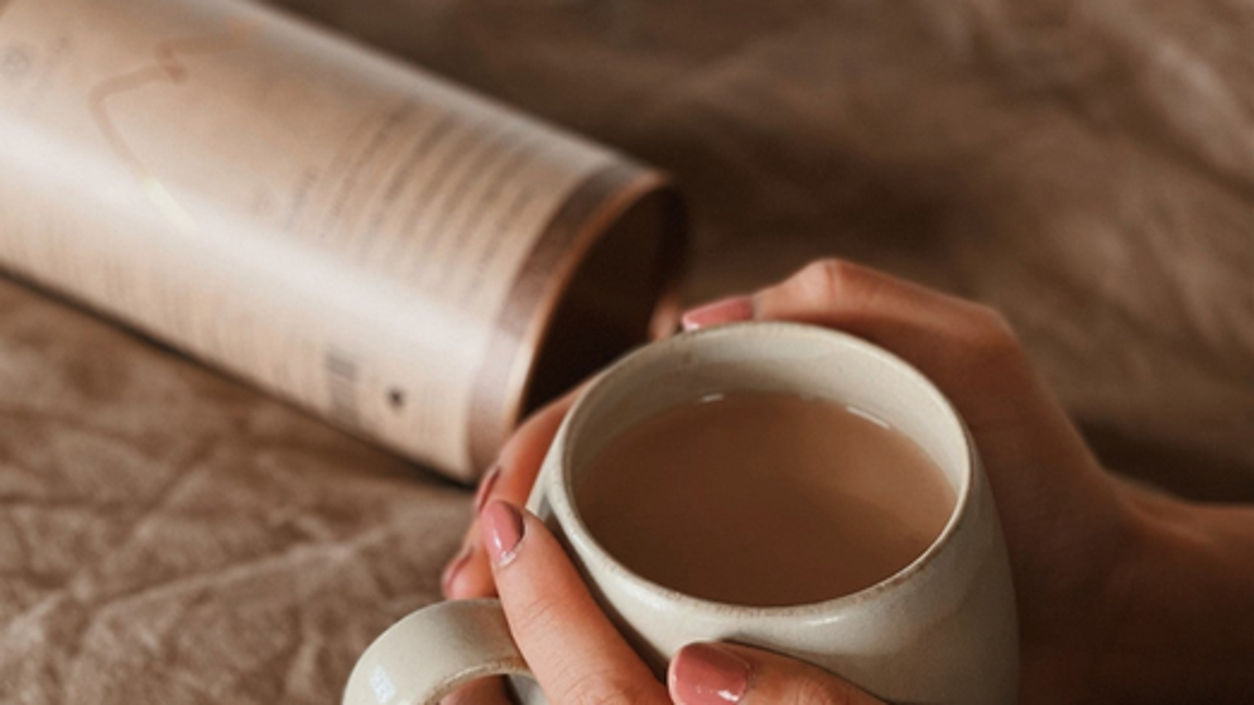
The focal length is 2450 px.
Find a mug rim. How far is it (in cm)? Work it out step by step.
Position in the image: (710, 603)
Opposite edges: (552, 478), (974, 468)
Size in the image = √((974 - 552)² + (478 - 468)²) = 422 px
Real size ≈ 7.4 cm
Depth = focal length · real size / size in the image = 2450 · 7.4 / 422 = 43.0 cm
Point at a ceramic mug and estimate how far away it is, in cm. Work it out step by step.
Position in the image: (845, 636)
Opposite edges: (346, 699), (989, 487)
Size in the image = √((989 - 346)² + (699 - 487)²) = 677 px
Real size ≈ 11.9 cm
Depth = focal length · real size / size in the image = 2450 · 11.9 / 677 = 43.1 cm
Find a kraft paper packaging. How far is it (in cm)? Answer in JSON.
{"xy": [298, 207], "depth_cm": 58.8}
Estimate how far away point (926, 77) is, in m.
0.70
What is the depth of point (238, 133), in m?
0.60
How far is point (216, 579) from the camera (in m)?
0.55
